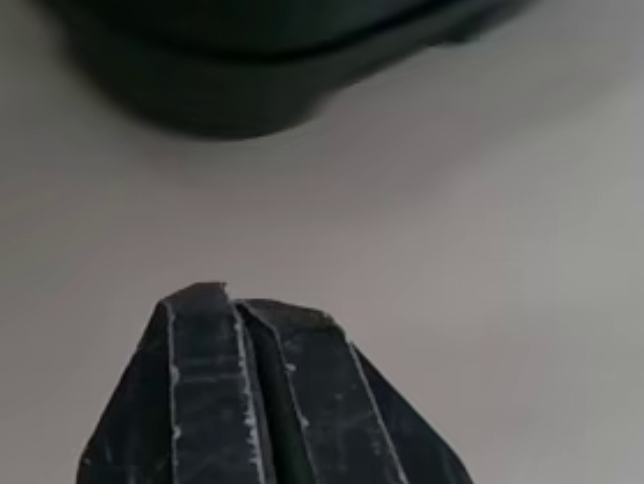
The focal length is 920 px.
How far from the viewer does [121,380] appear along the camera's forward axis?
0.251 ft

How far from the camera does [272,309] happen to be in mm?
86

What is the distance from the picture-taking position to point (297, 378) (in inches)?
2.97

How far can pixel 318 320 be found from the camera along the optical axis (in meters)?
0.084
